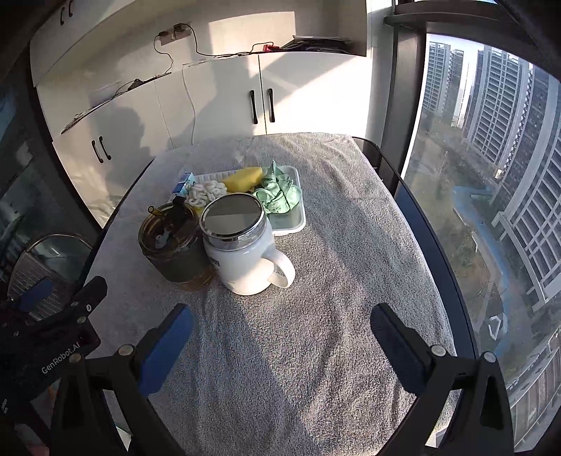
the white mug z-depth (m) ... 0.23
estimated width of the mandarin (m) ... Mandarin not found
